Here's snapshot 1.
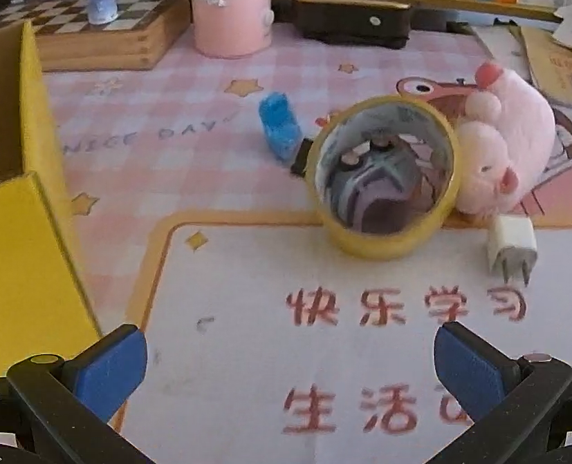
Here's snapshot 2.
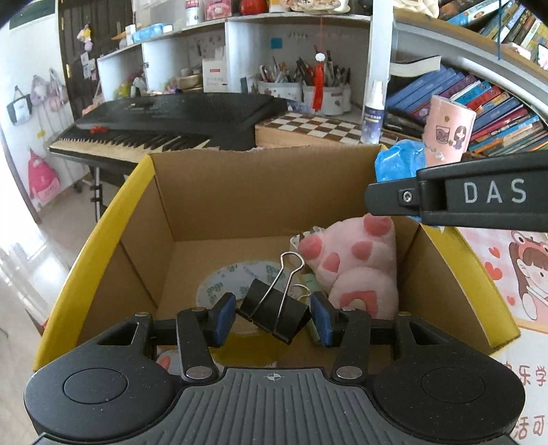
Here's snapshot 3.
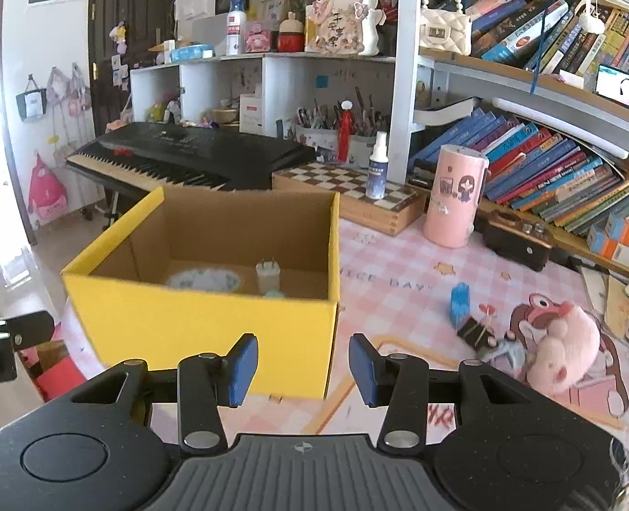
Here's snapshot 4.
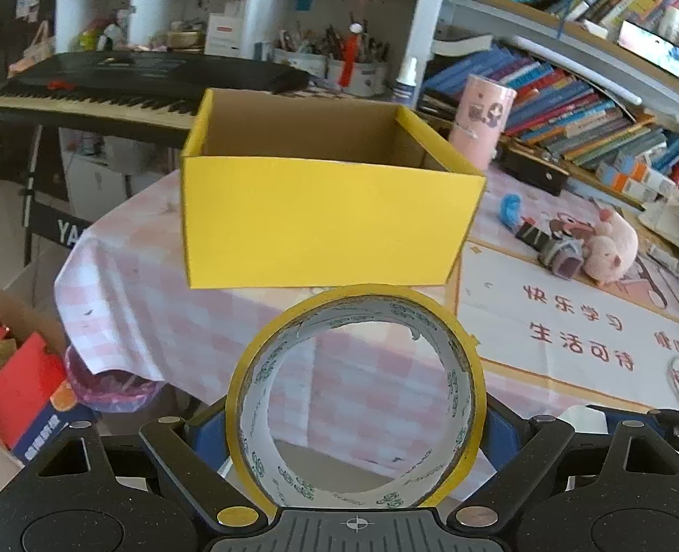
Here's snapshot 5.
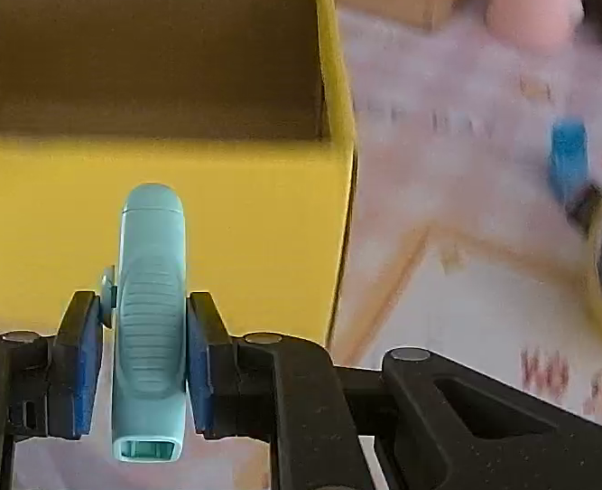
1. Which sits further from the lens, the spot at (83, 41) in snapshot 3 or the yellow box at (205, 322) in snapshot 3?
The spot at (83, 41) in snapshot 3.
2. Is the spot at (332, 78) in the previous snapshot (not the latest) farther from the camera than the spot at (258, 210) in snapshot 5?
Yes.
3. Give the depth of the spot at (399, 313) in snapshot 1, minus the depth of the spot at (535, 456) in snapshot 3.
9.1 inches.
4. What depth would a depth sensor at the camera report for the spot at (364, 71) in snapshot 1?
Around 19.6 inches.
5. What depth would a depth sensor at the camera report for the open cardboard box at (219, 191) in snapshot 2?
Around 9.9 inches.
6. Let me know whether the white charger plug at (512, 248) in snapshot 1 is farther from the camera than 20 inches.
No.
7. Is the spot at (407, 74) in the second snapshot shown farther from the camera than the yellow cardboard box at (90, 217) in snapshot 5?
Yes.
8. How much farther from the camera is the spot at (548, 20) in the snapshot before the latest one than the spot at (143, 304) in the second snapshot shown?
15.3 inches.
